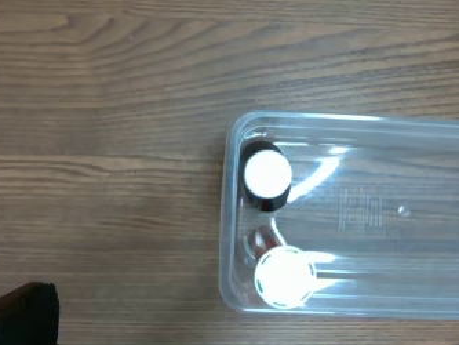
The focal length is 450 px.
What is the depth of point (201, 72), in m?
0.392
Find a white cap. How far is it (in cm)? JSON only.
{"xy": [266, 167], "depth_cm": 27.4}
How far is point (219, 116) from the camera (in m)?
0.390
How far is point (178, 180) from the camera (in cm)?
38.2
